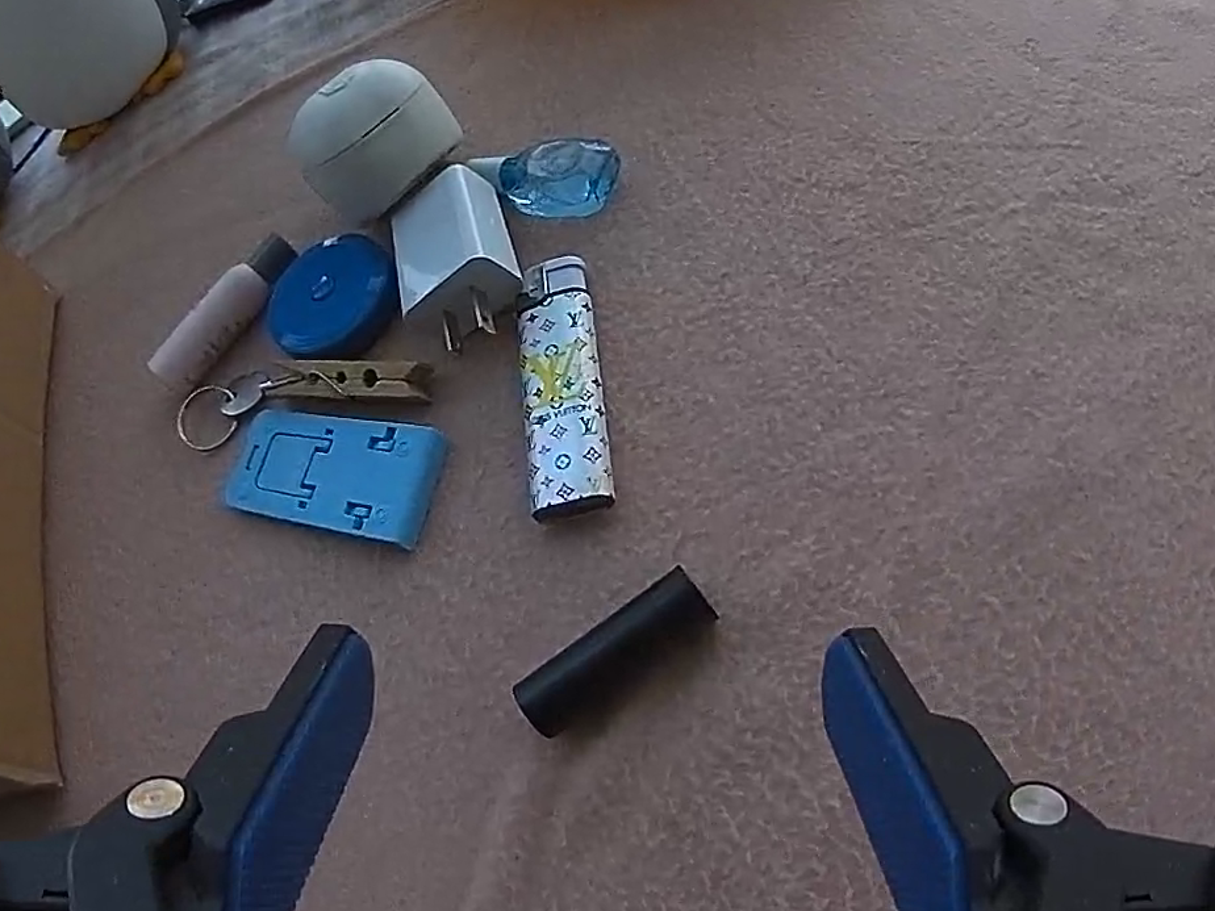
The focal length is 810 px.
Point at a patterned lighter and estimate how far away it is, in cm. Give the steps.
Location: (568, 409)
Opposite edges: (523, 391), (602, 383)
Size in pixels = √((602 − 523)² + (391 − 383)²) = 79 px
Real size ≈ 2.3 cm
Distance from the camera = focal length × real size / size in pixels = 810 × 2.3 / 79 = 23.6 cm
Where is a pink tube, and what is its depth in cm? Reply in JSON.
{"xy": [216, 324], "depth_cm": 27.6}
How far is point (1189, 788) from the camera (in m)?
0.14
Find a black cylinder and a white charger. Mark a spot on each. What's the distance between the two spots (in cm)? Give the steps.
Black cylinder: at (614, 651), depth ≈ 18.6 cm
White charger: at (455, 255), depth ≈ 23.3 cm
Gap across the image ≈ 11.3 cm
Depth gap = 23.3 − 18.6 = 4.7 cm
Distance = √(gap across the image² + depth gap²) = √(11.3² + 4.7²) = 12.2 cm
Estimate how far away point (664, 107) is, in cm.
27.7
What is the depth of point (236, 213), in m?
0.32
